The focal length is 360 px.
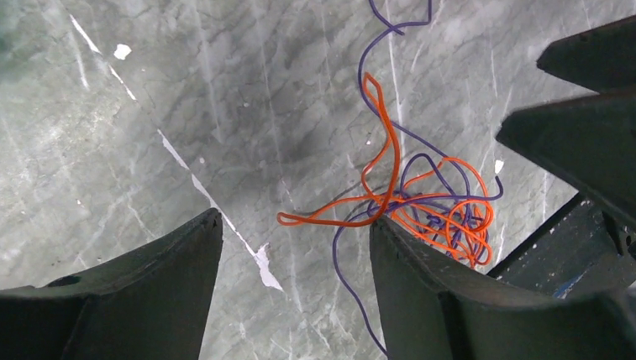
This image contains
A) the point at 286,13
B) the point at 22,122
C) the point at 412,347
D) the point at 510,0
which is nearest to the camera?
the point at 412,347

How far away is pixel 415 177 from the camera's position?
0.772 ft

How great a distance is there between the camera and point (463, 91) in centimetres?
23.4

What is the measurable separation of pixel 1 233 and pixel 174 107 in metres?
0.09

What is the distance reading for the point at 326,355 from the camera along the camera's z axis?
0.24 meters

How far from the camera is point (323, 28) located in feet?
0.63

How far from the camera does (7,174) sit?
154 millimetres

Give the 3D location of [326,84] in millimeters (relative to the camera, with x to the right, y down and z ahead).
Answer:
(5, -53, 199)

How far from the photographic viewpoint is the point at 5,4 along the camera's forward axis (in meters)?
0.14

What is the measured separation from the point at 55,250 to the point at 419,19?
228mm

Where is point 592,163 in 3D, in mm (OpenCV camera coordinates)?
(82, -5, 109)

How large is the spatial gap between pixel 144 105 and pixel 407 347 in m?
0.15

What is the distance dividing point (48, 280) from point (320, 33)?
18.2 cm

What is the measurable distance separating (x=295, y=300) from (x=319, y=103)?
0.391 feet

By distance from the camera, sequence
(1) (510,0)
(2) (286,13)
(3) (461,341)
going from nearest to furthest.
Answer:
(3) (461,341)
(2) (286,13)
(1) (510,0)

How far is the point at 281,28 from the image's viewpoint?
0.601ft

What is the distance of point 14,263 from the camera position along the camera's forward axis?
162mm

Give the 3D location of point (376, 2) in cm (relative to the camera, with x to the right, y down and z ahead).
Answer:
(3.3, -9.9, 19.9)

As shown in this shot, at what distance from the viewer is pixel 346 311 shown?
23.9cm

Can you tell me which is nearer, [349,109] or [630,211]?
[630,211]

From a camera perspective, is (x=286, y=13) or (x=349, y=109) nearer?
(x=286, y=13)

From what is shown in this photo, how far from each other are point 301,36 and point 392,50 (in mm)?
56

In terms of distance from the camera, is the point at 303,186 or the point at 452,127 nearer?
the point at 303,186
